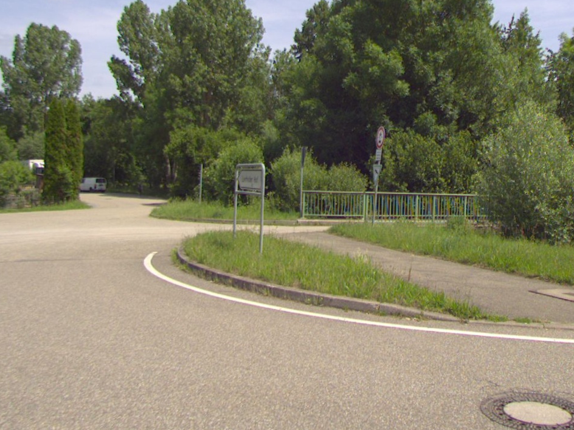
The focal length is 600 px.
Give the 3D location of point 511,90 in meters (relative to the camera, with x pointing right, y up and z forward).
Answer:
(10.61, 5.65, 27.67)

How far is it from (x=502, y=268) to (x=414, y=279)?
254 cm

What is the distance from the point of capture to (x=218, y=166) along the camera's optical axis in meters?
27.3

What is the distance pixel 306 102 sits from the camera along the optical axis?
95.8ft

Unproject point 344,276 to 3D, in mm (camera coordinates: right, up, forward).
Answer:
(741, -748, 7675)

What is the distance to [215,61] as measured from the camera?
59.8 meters

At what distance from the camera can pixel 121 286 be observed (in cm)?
826

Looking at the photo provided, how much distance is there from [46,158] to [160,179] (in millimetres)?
39231

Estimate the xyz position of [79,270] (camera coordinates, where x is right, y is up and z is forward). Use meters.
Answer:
(-3.16, -0.81, 9.58)

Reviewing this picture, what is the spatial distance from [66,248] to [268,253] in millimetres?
4975

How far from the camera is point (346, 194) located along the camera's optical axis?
23.3 metres

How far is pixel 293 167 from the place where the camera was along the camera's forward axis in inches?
1012

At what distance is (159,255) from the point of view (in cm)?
1137

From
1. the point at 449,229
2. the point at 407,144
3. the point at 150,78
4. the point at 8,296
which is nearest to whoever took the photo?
the point at 8,296

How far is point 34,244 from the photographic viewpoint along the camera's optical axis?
43.0ft

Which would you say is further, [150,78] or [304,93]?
[150,78]

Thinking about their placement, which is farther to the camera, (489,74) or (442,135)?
(489,74)

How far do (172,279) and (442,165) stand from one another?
1919 centimetres

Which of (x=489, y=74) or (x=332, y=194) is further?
(x=489, y=74)

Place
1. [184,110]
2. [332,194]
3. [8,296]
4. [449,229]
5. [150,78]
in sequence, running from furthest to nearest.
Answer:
[150,78], [184,110], [332,194], [449,229], [8,296]

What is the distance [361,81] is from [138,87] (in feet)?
168

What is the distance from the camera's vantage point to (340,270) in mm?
8115

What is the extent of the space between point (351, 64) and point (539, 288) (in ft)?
72.6
